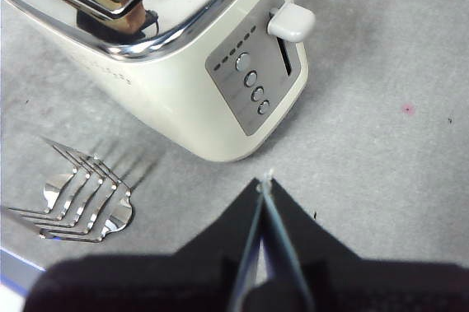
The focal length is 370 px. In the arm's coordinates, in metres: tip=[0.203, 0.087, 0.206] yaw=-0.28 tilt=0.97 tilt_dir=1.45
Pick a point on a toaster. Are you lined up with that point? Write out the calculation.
Toaster: pixel (211, 72)
Spot straight below the gripper: (322, 280)
Gap right in the image ≈ -0.053 m
Gap up in the image ≈ 0.105 m
Image right, in the arm's axes = (cos(yaw), sin(yaw)) = (cos(-0.28), sin(-0.28)) = (0.961, -0.276)
Image up, in the arm's axes = (-sin(yaw), cos(yaw)) = (0.276, 0.961)
Move = gap right × image right + gap up × image up = -0.053 × (0.961, -0.276) + 0.105 × (0.276, 0.961) = (-0.022, 0.116) m
Target = tip + move = (0.203, 0.087) + (-0.022, 0.116) = (0.181, 0.203) m
Length of the move = √((-0.022)² + 0.116²) = 0.118 m
Lined up (within 0.02 m)? 0.118 ≥ 0.02, so no
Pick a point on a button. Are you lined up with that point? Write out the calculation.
Button: pixel (244, 58)
Spot straight below the gripper: (322, 280)
Gap right in the image ≈ -0.035 m
Gap up in the image ≈ 0.125 m
Image right, in the arm's axes = (cos(yaw), sin(yaw)) = (cos(-0.28), sin(-0.28)) = (0.961, -0.276)
Image up, in the arm's axes = (-sin(yaw), cos(yaw)) = (0.276, 0.961)
Move = gap right × image right + gap up × image up = -0.035 × (0.961, -0.276) + 0.125 × (0.276, 0.961) = (0.001, 0.130) m
Target = tip + move = (0.203, 0.087) + (0.001, 0.130) = (0.204, 0.217) m
Length of the move = √(0.001² + 0.130²) = 0.130 m
Lined up (within 0.02 m)? 0.130 ≥ 0.02, so no
